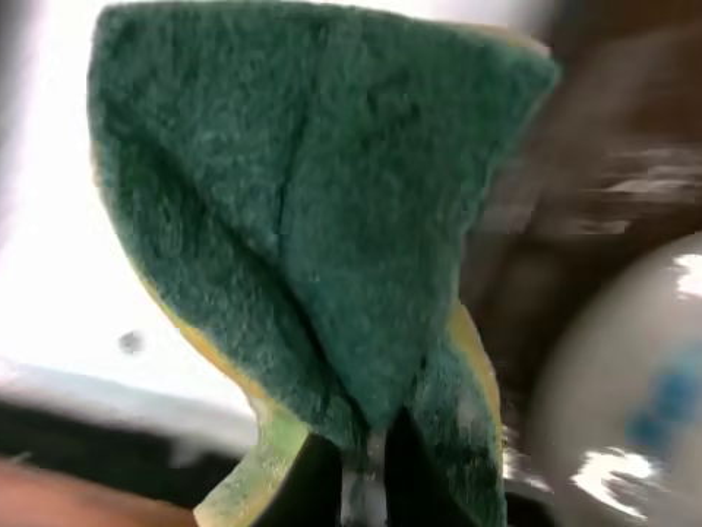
Between the point at (511, 183) and the point at (433, 384), the greater distance from the camera belongs to the point at (511, 183).
Along the camera's viewing axis, the folded green-and-yellow sponge located at (323, 220) is 76 mm out.
The distance from the camera to the point at (658, 185) is 203 mm.
Looking at the point at (268, 142) and the point at (487, 290), the camera sits closer to the point at (268, 142).
The distance from the camera to the point at (653, 97) comes out to 192 mm.
The camera is separated from the point at (158, 166) by 76 mm.
